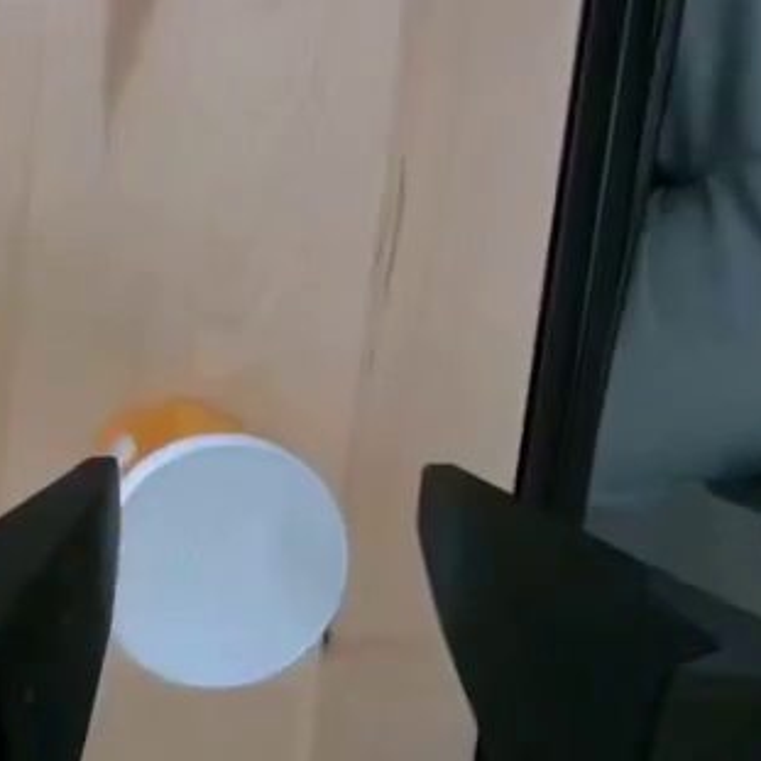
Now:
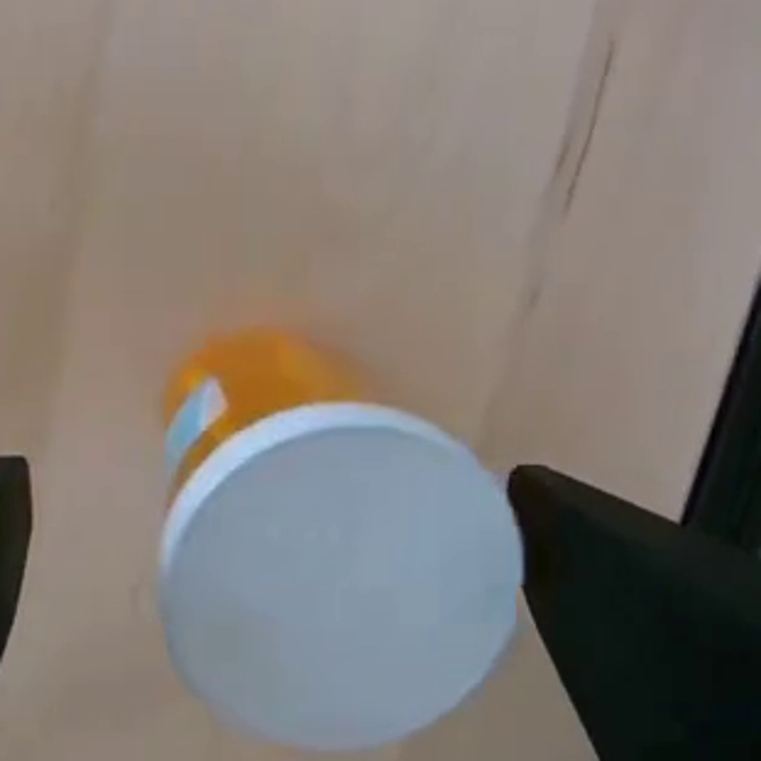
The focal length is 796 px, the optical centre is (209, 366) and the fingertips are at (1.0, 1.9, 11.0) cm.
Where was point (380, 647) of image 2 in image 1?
[253, 606]
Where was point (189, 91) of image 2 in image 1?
[97, 224]
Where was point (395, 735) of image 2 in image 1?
[267, 674]
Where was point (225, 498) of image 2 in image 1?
[136, 506]
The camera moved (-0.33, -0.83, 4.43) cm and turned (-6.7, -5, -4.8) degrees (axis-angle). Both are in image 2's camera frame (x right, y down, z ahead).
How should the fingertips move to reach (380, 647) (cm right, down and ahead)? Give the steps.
In image 1: (253, 606)
Lens distortion: small
Without the rotation = (253, 606) rotated by (6.7, 5, 4.8) degrees = (305, 515)
Shift in y = 515 - 647 = -132 px
Pixels from centre = 515 - 366 = 149 px
Depth = (focal length · move down - pixels from centre · move ahead) / shift = (796 · (-0.83) - 149 · 4.43) / (-132) = (-660.68 - 660.07) / (-132) = -1320.75 / (-132) = 10.0 cm
Right of the camera = (x - centre x) · depth / focal length = (380 - 209) · 10.0 / 796 = 2.1 cm
Down from the camera = (y - centre y) · depth / focal length = (647 - 366) · 10.0 / 796 = 3.5 cm
From the fingertips = (right, down, depth) - fingertips = (2.1, 3.5, 10.0) - (1.0, 1.9, 11.0) = (1.1, 1.6, -1.0) cm
Would closing now pinch that exact spot? maybe
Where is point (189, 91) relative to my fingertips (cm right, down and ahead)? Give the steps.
In image 1: (97, 224)
Lens distortion: small
Without the rotation = (97, 224) rotated by (6.7, 5, 4.8) degrees = (181, 121)
Shift in y = 121 - 91 = 30 px
Pixels from centre = 121 - 366 = -245 px
Depth = (focal length · move down - pixels from centre · move ahead) / shift = (796 · (-0.83) - (-245) · 4.43) / 30 = (-660.68 - (-1085.35)) / 30 = 424.67 / 30 = 14.2 cm
Right of the camera = (x - centre x) · depth / focal length = (189 - 209) · 14.2 / 796 = -0.4 cm
Down from the camera = (y - centre y) · depth / focal length = (91 - 366) · 14.2 / 796 = -4.9 cm
From the fingertips = (right, down, depth) - fingertips = (-0.4, -4.9, 14.2) - (1.0, 1.9, 11.0) = (-1.4, -6.8, 3.2) cm
Would closing now pinch that exact spot? no
